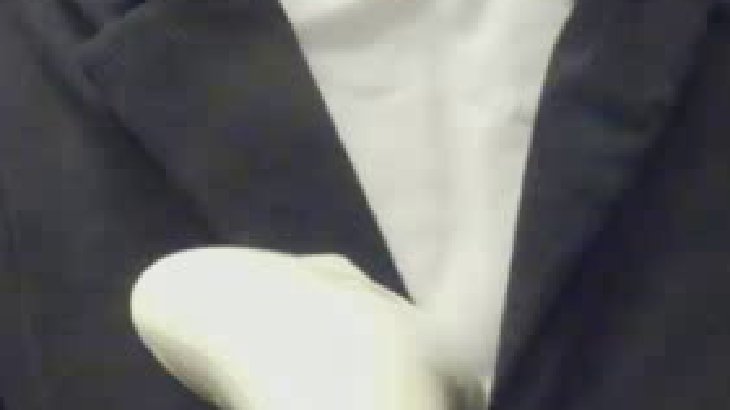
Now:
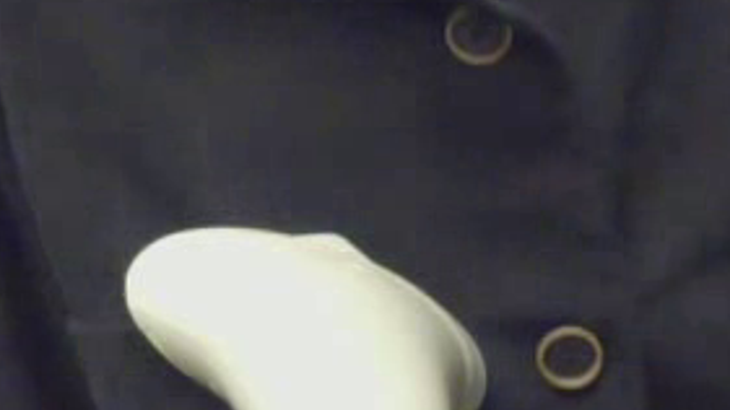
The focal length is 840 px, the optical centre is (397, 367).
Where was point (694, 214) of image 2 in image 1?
out of view
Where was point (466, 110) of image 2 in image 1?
out of view
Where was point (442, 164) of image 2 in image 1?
out of view
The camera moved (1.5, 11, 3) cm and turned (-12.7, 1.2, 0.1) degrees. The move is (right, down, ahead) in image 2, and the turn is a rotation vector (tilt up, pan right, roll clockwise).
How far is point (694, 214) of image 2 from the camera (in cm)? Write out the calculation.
Same point in image 1: out of view, so can't triangulate
Estimated depth ≈ 28.1 cm
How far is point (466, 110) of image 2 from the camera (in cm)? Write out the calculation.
Same point in image 1: out of view, so can't triangulate
Estimated depth ≈ 26.5 cm
